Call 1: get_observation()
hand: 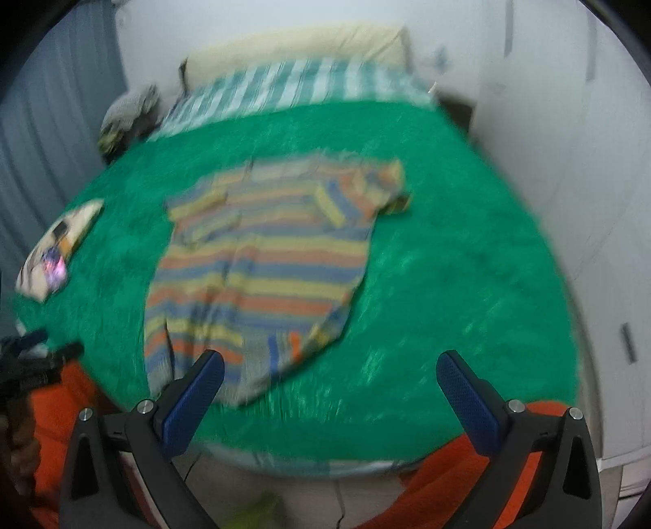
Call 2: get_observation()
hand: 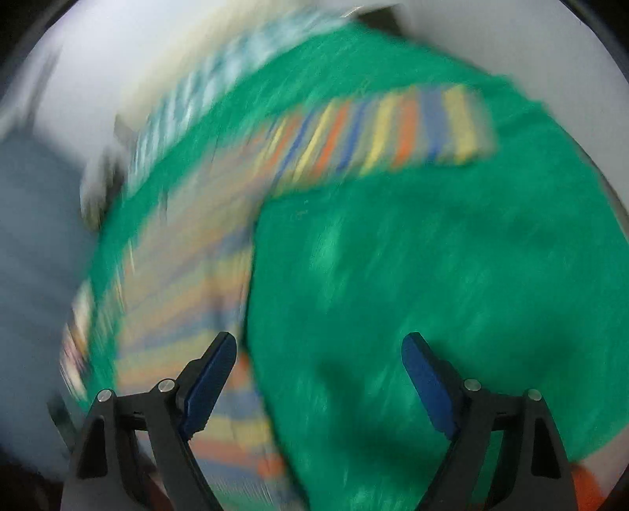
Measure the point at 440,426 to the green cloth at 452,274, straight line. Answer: 3.9 inches
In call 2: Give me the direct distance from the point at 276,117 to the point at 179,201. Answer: 9.4 inches
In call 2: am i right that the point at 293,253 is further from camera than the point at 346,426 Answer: yes
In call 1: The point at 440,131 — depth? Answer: 25.3 inches
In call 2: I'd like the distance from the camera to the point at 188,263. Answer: 11.4 inches
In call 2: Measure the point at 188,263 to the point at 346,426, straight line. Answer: 10.6 inches
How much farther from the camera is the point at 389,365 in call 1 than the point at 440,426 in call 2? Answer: 7.6 inches
